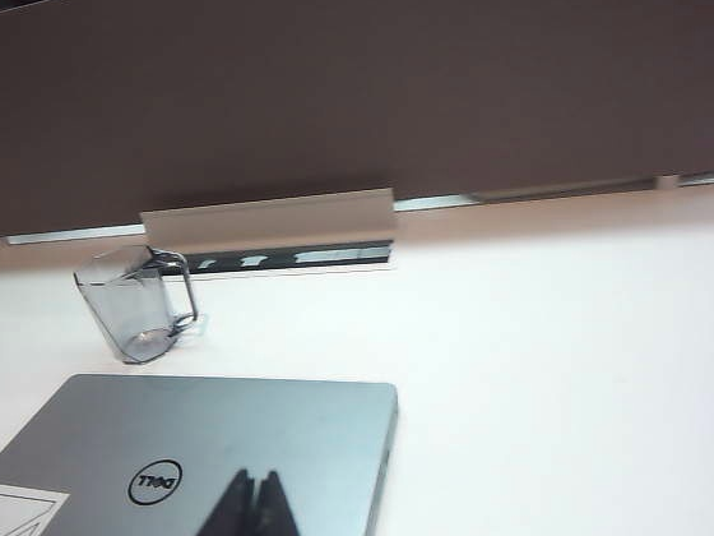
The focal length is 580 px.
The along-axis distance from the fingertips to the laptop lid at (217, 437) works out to 253 millimetres.
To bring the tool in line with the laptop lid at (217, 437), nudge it left.
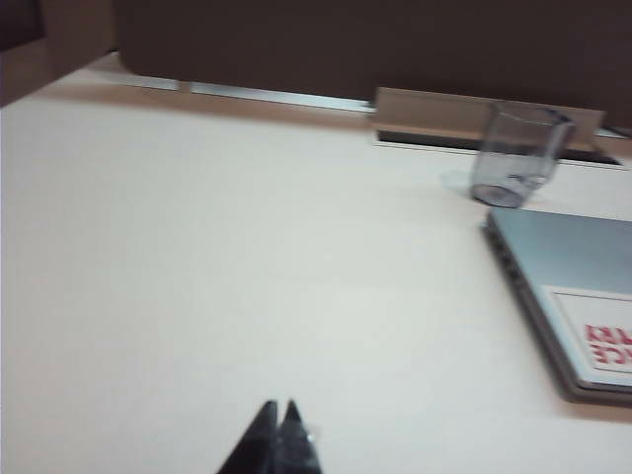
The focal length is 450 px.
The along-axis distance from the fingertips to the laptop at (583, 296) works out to 222 millimetres.
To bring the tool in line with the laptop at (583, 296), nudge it right.
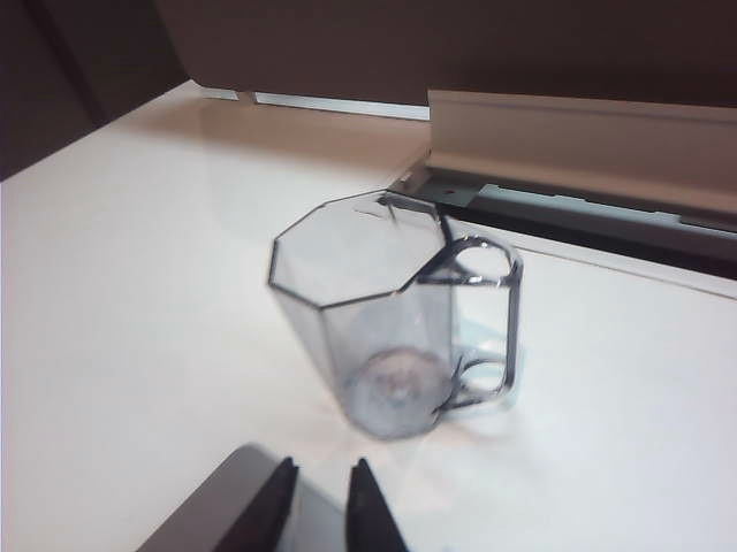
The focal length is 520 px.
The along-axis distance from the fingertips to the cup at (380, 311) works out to 98 millimetres.
